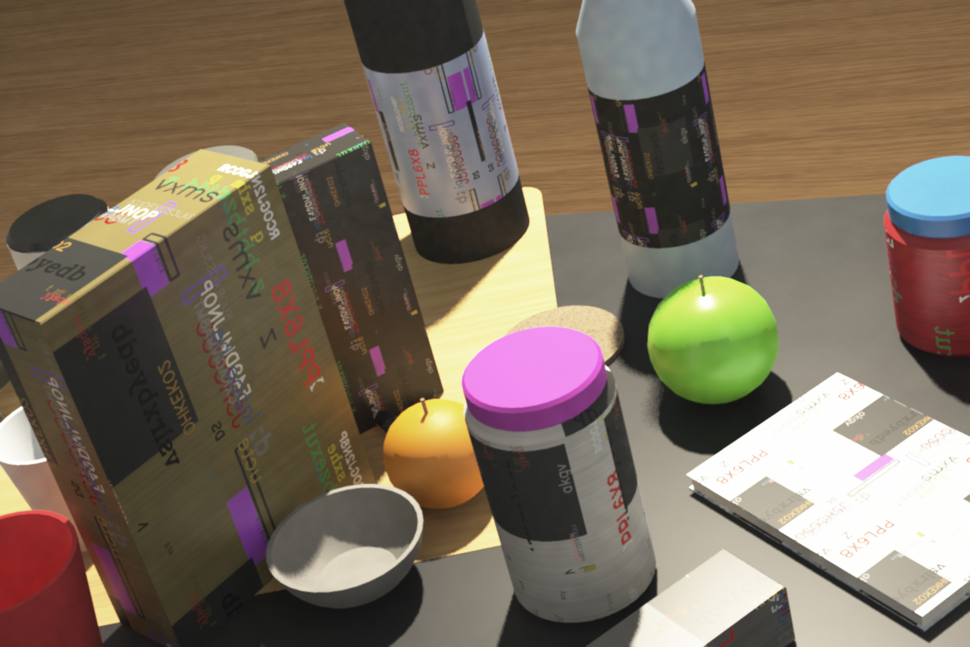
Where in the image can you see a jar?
(558, 473)

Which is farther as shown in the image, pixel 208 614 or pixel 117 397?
pixel 208 614

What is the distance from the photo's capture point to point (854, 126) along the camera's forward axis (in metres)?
2.800

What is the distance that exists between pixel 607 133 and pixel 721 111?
1.850 m

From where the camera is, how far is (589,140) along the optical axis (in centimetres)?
296.4

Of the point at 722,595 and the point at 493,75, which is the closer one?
the point at 722,595

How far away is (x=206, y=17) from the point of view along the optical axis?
384.2 centimetres

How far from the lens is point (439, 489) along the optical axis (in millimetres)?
1020

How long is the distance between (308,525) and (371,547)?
3.9 cm

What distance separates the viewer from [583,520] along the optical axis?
0.901 metres

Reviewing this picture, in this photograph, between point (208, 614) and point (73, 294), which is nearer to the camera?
point (73, 294)

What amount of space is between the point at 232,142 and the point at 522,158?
24.27 inches

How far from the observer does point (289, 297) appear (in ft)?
3.264

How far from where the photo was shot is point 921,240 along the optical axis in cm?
102.3

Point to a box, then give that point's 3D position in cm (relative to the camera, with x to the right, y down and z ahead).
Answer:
(181, 390), at (-16.2, 3.6, 95.0)

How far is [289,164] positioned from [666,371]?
0.836 feet

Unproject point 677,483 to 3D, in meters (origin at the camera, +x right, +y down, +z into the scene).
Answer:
(0.111, 0.092, 1.023)

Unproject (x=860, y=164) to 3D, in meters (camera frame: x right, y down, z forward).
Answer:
(0.571, -0.241, 2.699)

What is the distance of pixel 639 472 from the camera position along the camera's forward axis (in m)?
1.040
